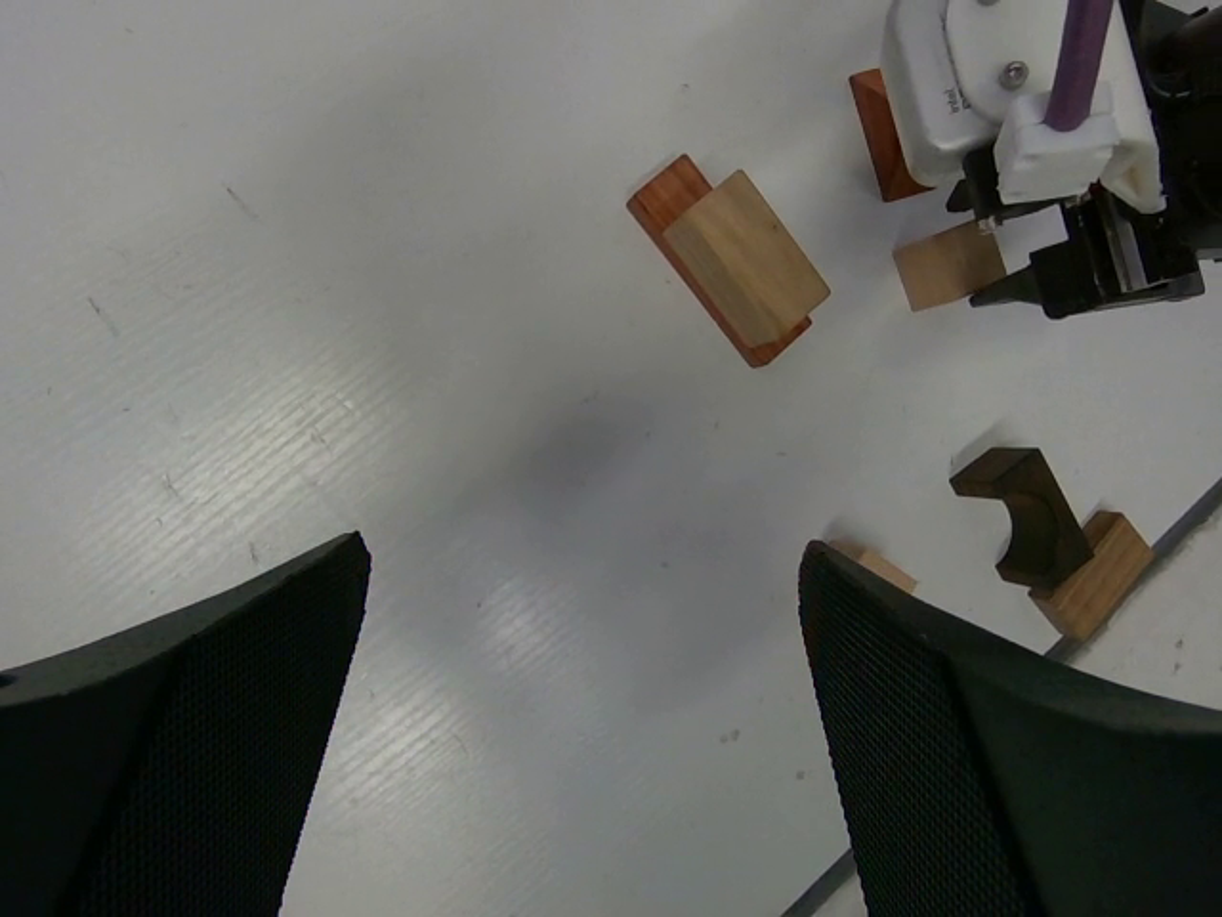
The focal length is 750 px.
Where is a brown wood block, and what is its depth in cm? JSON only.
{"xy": [1079, 606], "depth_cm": 35.6}
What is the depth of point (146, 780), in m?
0.081
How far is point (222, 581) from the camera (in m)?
0.281
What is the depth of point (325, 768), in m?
0.291
